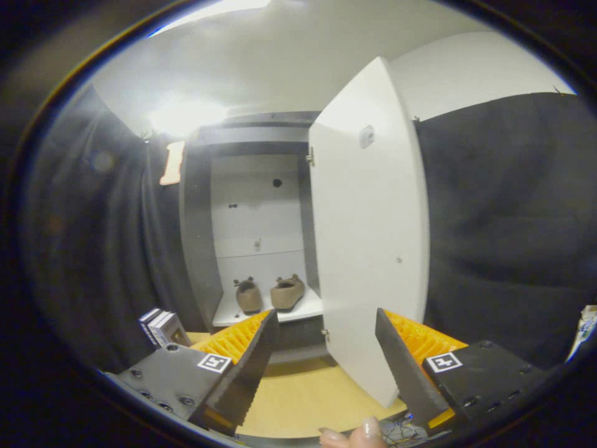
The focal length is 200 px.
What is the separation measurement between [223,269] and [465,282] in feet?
3.329

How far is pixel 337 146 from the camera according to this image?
39.1 centimetres

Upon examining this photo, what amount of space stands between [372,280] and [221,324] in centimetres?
41.7

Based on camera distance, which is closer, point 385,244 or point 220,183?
point 385,244

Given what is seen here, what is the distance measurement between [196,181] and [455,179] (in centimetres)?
100.2

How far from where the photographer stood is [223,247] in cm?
73.0

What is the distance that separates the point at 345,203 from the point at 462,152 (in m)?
0.752

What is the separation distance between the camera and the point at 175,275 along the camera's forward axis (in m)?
0.837

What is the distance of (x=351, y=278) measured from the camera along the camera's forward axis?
0.359 metres

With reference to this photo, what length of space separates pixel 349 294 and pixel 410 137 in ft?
1.091

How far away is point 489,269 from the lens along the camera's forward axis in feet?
1.725

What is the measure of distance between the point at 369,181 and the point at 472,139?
77.1 cm

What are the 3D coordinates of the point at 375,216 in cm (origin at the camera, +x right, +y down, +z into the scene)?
(11.4, -1.4, 29.0)

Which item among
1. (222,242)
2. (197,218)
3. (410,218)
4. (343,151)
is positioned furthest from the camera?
(222,242)

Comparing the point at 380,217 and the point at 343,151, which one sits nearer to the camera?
the point at 380,217

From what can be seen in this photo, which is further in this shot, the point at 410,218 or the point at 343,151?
the point at 343,151

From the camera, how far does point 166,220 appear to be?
0.849m

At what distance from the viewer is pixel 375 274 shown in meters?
0.293

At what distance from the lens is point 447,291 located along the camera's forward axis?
2.362ft

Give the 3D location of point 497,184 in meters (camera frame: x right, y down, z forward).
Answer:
(0.758, -0.196, 0.492)

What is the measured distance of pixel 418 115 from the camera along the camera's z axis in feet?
2.780

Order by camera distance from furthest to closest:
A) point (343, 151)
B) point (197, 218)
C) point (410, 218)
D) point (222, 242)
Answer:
point (222, 242), point (197, 218), point (343, 151), point (410, 218)

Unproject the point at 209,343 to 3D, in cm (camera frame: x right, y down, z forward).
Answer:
(-5.6, 7.6, 9.0)
